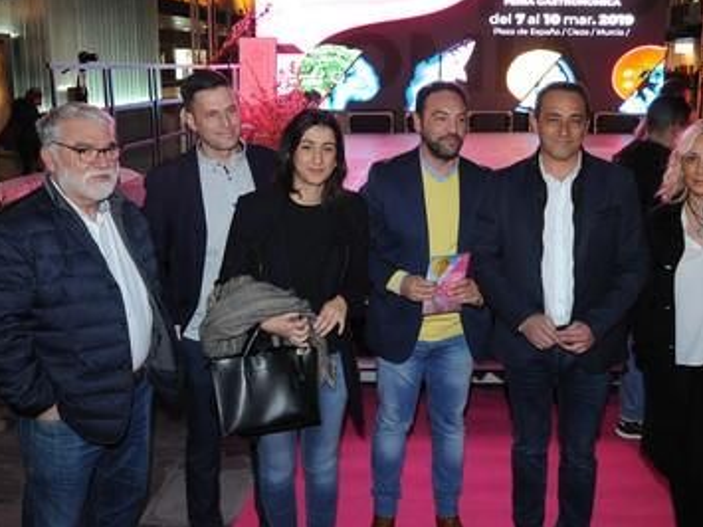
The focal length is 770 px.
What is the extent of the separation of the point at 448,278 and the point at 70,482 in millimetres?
1399

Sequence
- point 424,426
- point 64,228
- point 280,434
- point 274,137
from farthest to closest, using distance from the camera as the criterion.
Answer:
point 274,137, point 424,426, point 280,434, point 64,228

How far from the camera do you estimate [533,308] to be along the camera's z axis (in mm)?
2802

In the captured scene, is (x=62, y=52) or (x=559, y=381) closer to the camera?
(x=559, y=381)

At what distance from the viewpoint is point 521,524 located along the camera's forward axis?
10.1 feet

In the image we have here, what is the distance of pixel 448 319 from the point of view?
2976 millimetres

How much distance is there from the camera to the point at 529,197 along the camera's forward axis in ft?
9.08

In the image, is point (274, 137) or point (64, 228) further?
point (274, 137)

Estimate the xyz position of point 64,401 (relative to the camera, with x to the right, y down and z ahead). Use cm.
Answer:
(-86, 41, 247)

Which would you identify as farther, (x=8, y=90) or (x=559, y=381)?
(x=8, y=90)

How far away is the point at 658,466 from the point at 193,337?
5.95 feet

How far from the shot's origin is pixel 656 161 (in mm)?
4182

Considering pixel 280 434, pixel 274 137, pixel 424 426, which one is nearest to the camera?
pixel 280 434

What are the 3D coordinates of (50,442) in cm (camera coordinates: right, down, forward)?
(-91, 54, 253)

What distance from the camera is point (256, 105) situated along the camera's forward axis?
29.4 ft

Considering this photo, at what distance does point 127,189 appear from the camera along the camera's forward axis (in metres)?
9.09

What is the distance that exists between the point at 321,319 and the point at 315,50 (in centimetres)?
990

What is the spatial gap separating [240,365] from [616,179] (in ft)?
4.89

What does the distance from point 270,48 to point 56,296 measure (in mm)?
8681

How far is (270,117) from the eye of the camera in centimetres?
871

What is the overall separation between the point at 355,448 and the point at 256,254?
1929 mm

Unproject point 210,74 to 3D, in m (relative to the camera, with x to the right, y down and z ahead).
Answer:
(-0.54, -0.74, 3.01)

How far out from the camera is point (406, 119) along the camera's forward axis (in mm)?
13783
